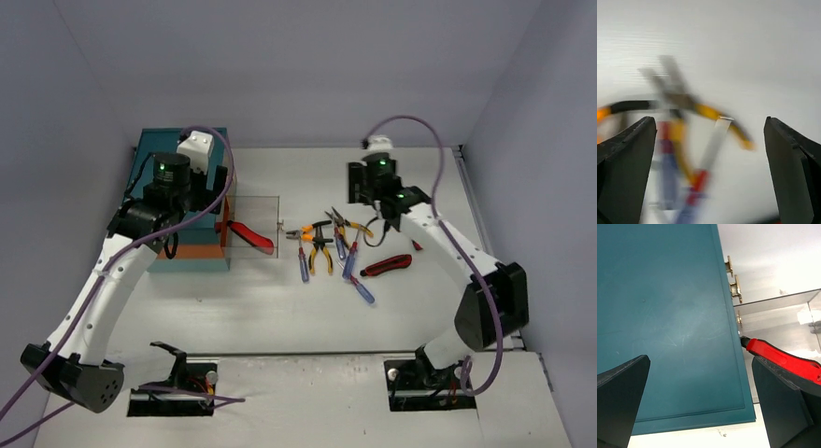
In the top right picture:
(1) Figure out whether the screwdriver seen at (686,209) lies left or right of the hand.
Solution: left
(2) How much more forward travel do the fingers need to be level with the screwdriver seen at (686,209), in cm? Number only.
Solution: 1.5
